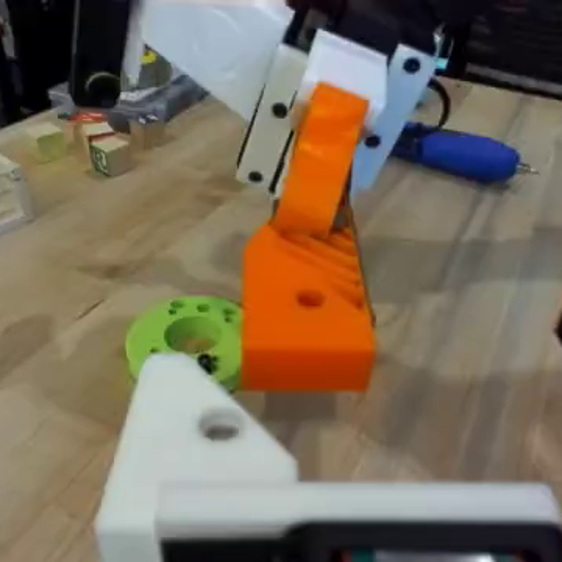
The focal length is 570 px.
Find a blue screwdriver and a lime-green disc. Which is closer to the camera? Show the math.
Blue screwdriver: at (465, 155), depth ~ 62.0 cm
Lime-green disc: at (192, 325), depth ~ 40.0 cm
Comparison: 40.0 < 62.0
Answer: lime-green disc
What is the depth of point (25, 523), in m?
0.293
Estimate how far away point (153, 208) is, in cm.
54.9
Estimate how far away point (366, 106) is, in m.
0.186
